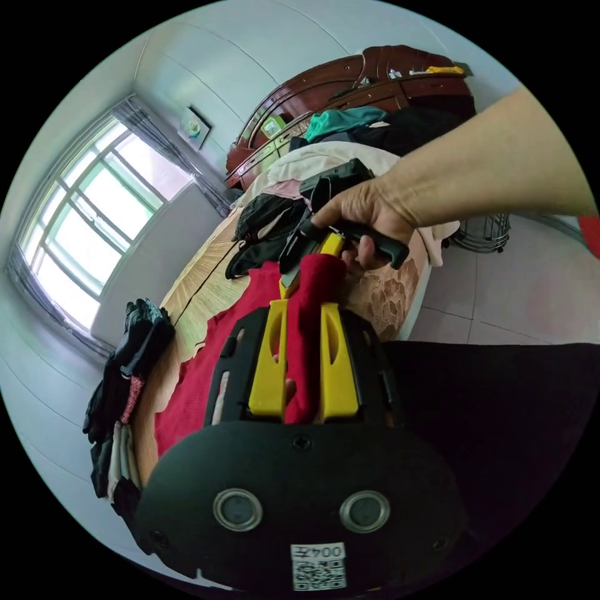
| point <217, 335> depth (from camera) | 47.3cm. |
| point <412, 247> depth estimate | 41.9cm. |
| depth gap point <176, 260> vs point <194, 264> | 76.2cm. |
| point <226, 283> distance to camera | 73.8cm. |
